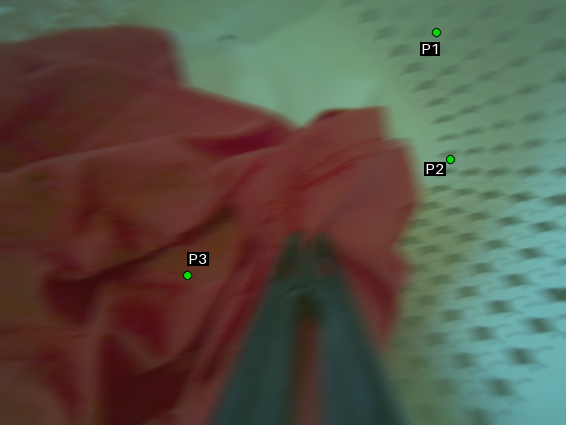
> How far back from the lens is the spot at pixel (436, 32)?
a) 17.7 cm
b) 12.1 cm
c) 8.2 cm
b
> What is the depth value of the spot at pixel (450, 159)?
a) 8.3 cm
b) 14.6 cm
b
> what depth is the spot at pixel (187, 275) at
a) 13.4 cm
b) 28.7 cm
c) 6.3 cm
a
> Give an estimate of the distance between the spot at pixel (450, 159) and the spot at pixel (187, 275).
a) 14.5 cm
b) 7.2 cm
a
